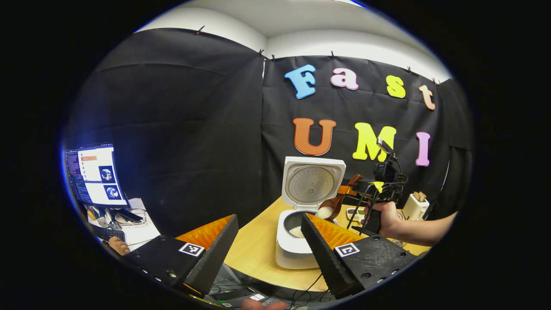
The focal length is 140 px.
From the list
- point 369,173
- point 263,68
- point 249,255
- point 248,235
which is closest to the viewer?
point 249,255

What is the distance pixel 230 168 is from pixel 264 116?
51.2 cm

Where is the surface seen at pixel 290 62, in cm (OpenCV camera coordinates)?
(13.2, -90.4, 90.3)

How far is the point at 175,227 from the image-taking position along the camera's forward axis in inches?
22.55

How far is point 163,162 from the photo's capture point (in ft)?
1.77

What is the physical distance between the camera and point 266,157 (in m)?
1.05

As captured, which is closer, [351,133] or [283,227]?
[283,227]

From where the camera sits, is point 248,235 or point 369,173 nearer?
point 248,235

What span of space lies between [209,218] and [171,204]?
0.29m

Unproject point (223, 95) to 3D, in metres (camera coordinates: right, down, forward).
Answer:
(-0.322, -0.438, 0.745)

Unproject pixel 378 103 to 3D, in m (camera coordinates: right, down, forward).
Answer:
(0.732, -0.428, 0.692)

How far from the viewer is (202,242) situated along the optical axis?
76 millimetres

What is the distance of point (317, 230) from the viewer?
10.3cm

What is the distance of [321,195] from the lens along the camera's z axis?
0.51 meters

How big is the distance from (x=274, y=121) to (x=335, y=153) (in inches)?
20.22

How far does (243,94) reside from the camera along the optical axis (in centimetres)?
85.5

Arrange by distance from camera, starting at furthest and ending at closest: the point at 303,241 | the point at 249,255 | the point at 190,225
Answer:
the point at 190,225
the point at 249,255
the point at 303,241

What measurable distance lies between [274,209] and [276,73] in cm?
115.3

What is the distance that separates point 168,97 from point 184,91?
4.01 inches

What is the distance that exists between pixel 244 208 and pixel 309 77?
125.5cm

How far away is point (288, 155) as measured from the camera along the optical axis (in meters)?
0.99

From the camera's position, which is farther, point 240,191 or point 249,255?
point 240,191

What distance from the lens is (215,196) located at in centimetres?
78.5
